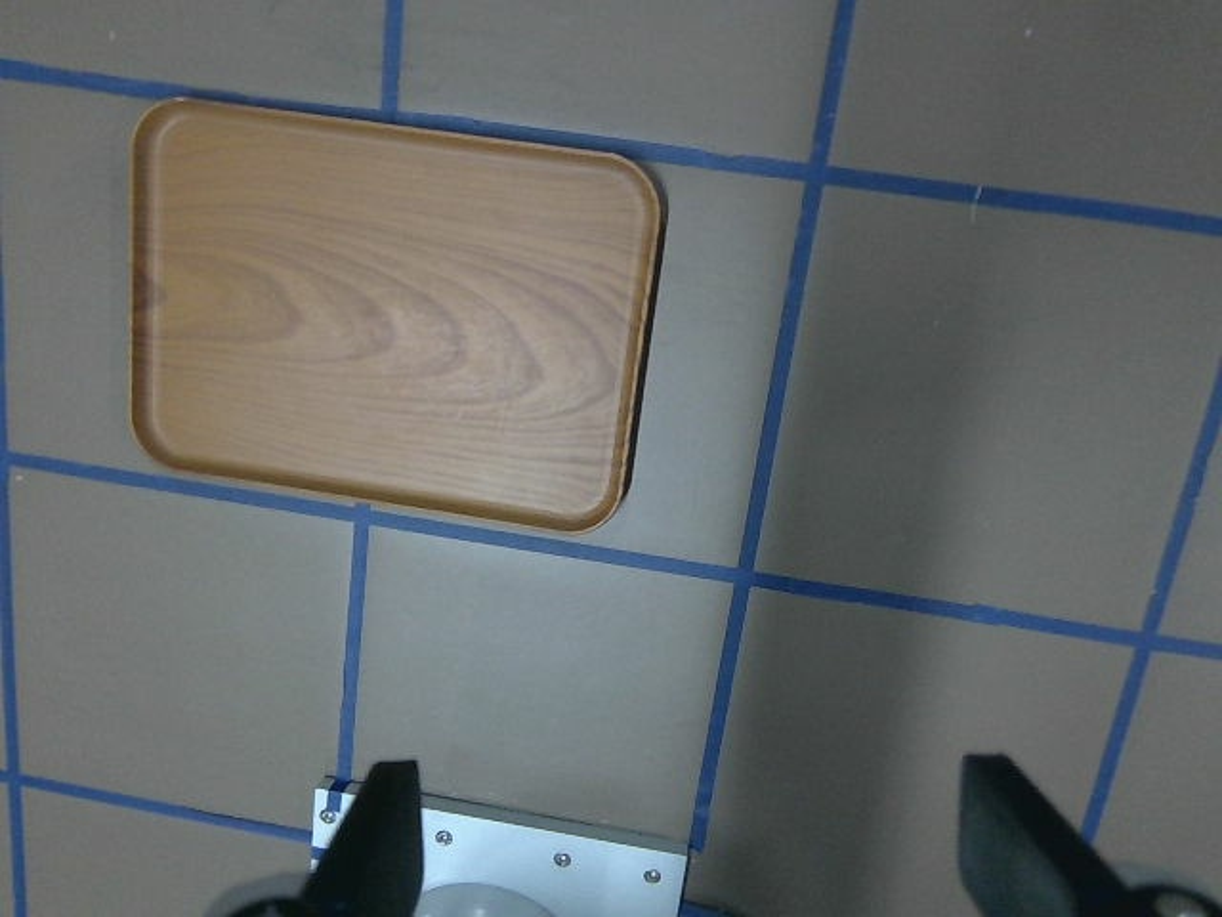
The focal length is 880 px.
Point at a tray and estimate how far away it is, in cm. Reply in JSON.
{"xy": [384, 314], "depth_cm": 52.1}
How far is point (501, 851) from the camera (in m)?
0.585
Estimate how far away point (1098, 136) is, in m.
0.465
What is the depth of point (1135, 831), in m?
0.553
